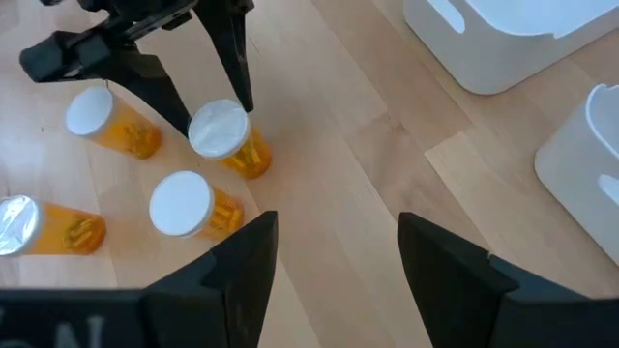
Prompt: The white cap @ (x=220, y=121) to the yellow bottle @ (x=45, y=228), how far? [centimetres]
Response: 17.1 cm

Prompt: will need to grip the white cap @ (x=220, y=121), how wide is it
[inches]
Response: 1.7 in

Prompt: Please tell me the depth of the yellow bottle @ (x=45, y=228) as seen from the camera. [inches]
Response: 9.8 in

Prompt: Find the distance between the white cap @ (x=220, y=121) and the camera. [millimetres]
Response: 224 mm

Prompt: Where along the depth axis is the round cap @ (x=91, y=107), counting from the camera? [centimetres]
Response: 26.4 cm

